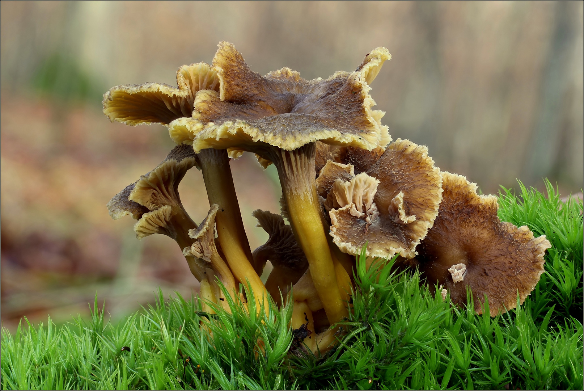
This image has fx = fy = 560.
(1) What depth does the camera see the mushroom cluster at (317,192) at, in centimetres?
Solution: About 14.3 cm
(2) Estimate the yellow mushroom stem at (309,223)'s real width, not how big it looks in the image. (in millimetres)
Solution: About 7 mm
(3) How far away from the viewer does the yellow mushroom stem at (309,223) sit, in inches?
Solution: About 5.2 in
